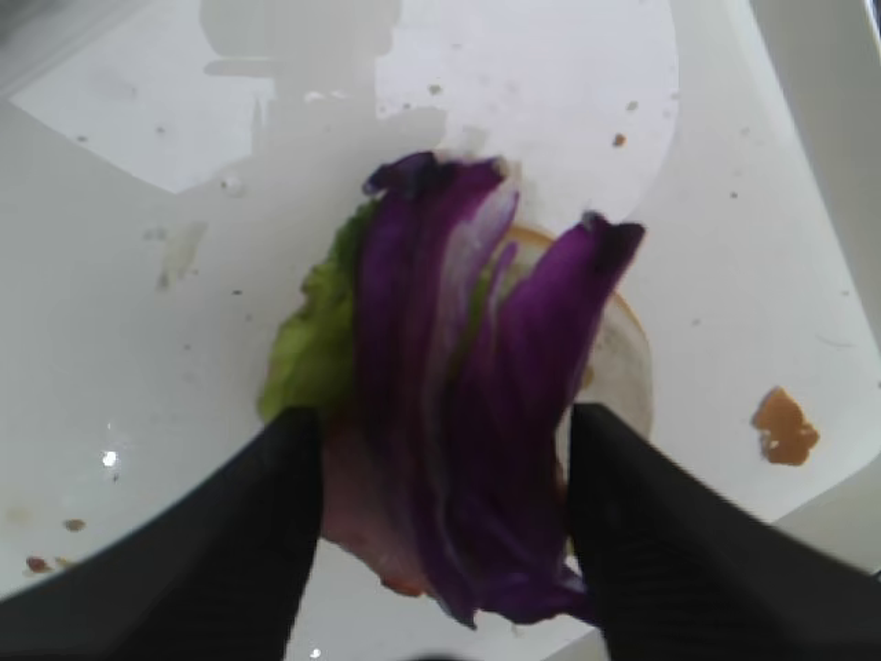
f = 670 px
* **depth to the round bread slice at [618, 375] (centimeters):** 16.0
